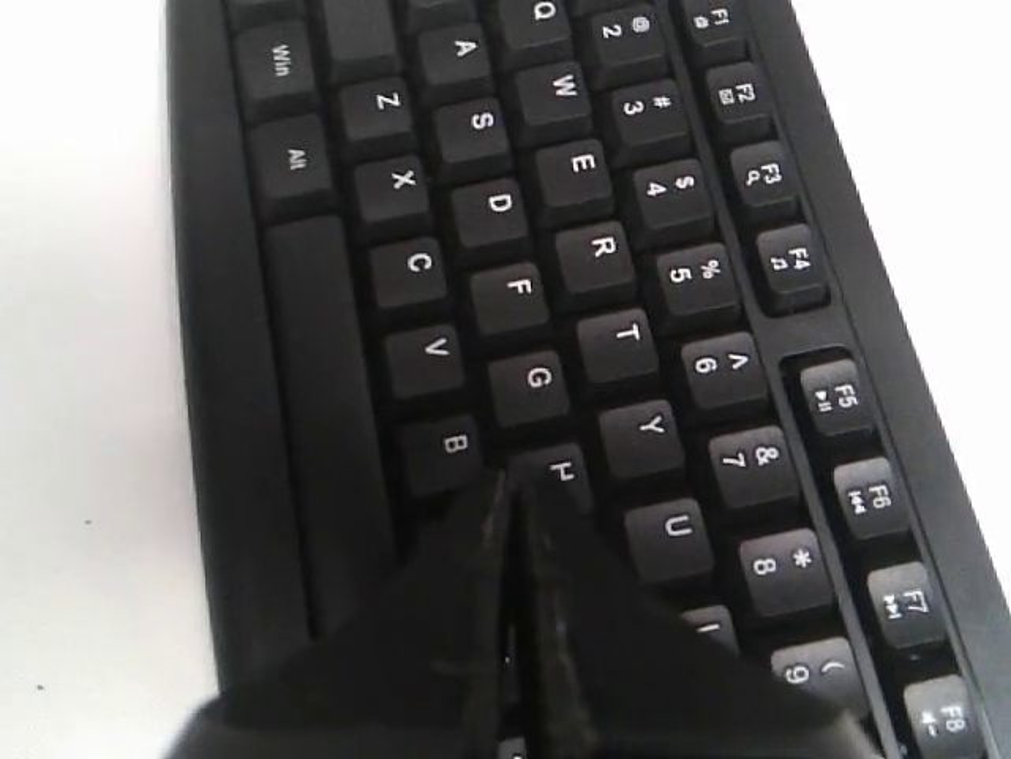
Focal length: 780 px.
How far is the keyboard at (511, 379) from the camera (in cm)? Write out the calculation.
Real span ~ 14.8 cm
Edges: (188, 379), (923, 379)
Apparent span = 923 - 188 = 735 px
Depth = focal length * real span / apparent span = 780 * 14.8 / 735 = 15.7 cm
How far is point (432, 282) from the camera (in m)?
0.160
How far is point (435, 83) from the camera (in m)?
0.172
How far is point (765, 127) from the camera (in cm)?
16.9
